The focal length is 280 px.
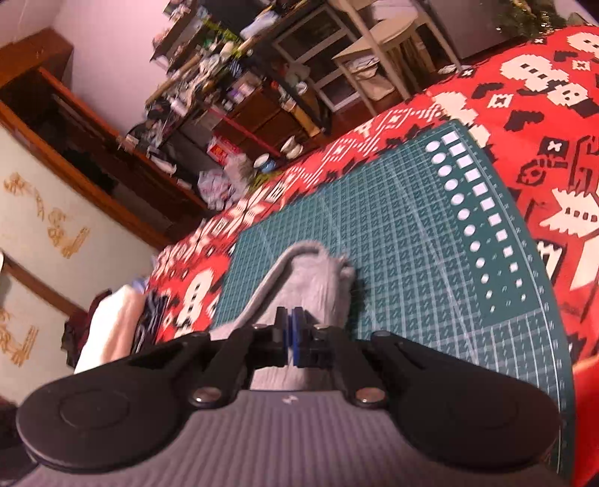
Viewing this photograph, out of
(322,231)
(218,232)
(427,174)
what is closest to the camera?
(427,174)

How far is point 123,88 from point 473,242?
2655mm

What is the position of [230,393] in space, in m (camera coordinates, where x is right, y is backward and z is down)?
(-0.014, -0.055, 0.032)

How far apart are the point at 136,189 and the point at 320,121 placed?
1.904m

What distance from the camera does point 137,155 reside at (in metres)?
1.828

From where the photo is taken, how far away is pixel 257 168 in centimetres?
183.2

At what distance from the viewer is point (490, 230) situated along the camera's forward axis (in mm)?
144

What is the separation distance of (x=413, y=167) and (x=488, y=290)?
117 mm

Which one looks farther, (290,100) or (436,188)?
(290,100)

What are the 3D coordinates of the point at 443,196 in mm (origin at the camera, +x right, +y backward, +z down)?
(107, -173, -37)

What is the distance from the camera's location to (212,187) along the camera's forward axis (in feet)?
6.824

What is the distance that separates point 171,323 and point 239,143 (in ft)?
5.520

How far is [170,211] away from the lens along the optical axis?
8.407 ft

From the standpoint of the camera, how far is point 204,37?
143.2 centimetres

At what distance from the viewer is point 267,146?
1701 mm

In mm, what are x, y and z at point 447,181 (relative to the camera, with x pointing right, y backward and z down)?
(112, -174, -48)

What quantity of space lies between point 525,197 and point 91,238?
2035mm

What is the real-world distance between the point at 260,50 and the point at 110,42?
4.831ft

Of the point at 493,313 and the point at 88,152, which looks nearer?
the point at 493,313

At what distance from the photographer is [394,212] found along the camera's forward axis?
19.4cm

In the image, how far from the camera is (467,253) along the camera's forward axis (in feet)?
0.492

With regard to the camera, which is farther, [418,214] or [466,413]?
[418,214]

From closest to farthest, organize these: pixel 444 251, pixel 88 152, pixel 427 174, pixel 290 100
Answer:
pixel 444 251, pixel 427 174, pixel 290 100, pixel 88 152
